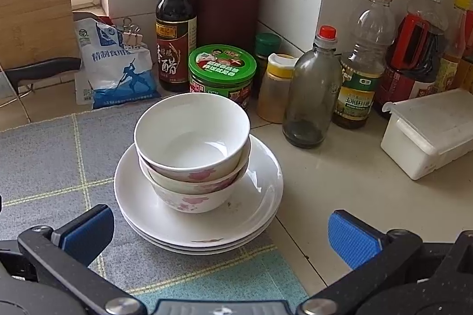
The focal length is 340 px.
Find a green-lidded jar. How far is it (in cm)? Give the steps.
Location: (223, 74)
Edges: (188, 61), (252, 82)
Apparent span = sqrt((252 - 188)^2 + (82 - 61)^2) = 67 px
Real span: about 10.0 cm
Distance = focal length * real span / apparent span = 340 * 10.0 / 67 = 50.7 cm
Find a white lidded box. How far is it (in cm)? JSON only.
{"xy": [440, 130], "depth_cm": 40.5}
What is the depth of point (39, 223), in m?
0.34
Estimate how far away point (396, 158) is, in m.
0.45
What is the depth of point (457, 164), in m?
0.47
